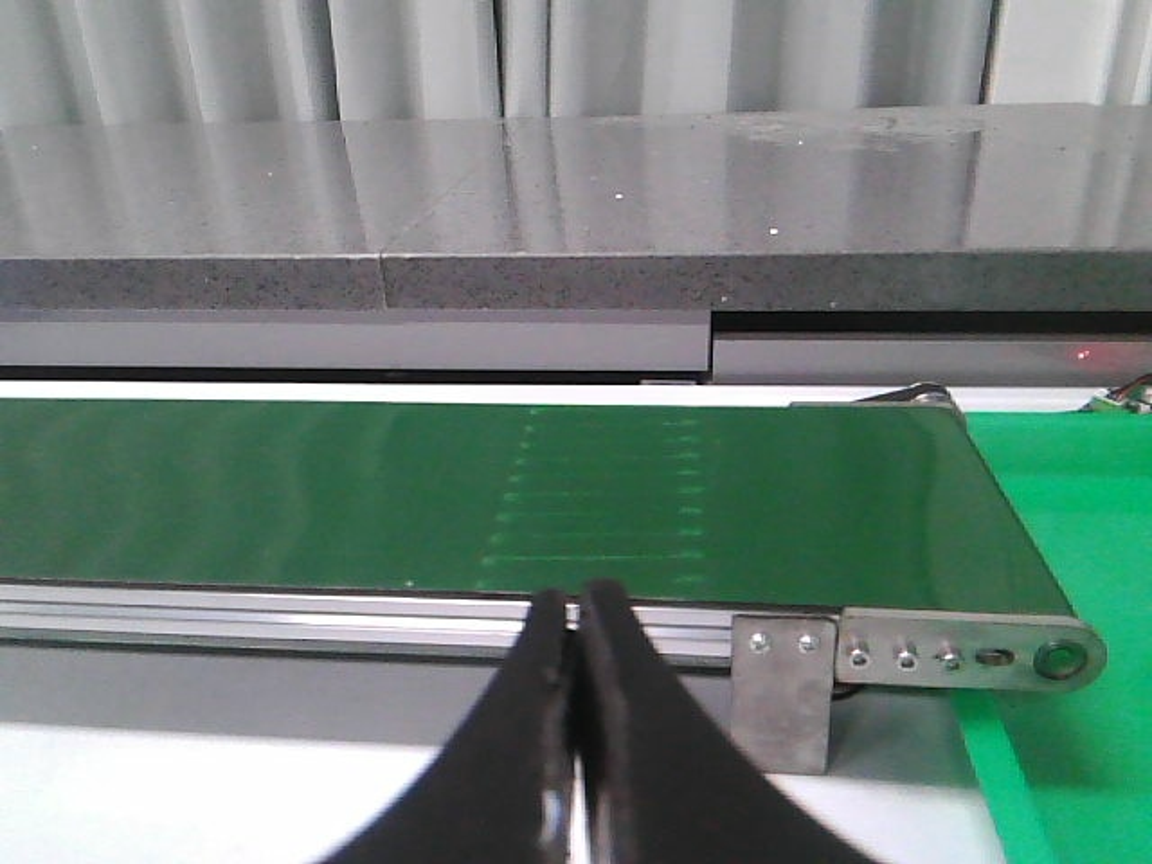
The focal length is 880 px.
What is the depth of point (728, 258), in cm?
56.0
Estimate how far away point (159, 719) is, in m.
0.358
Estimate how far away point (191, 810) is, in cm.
31.8
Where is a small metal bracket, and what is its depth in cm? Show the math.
Location: (782, 652)
Opposite edges: (733, 694), (830, 694)
Apparent span = 830 - 733 = 97 px
Actual span ~ 3.2 cm
Depth = focal length * actual span / apparent span = 880 * 3.2 / 97 = 29.0 cm
